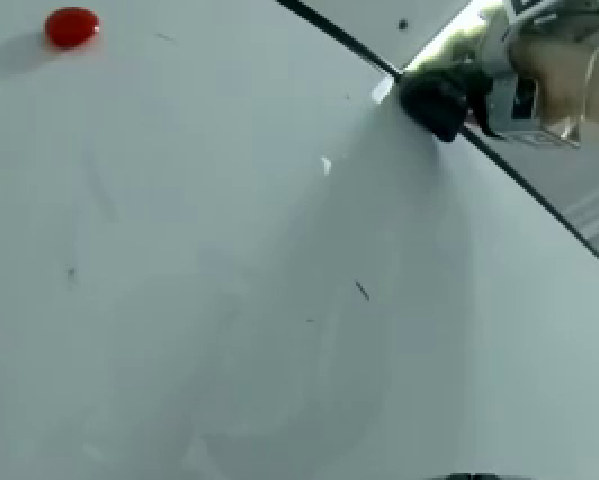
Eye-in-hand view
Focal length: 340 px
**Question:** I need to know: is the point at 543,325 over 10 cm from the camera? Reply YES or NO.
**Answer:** YES

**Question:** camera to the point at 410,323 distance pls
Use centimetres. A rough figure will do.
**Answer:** The camera is 18 cm from the point at 410,323.

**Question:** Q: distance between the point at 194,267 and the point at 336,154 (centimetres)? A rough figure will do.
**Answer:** approx 12 cm

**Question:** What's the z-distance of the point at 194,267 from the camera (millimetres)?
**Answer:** The point at 194,267 sits about 144 mm away.

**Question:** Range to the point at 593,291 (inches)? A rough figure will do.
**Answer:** 15 in, roughly.

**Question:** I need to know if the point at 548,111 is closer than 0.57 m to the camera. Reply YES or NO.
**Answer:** YES

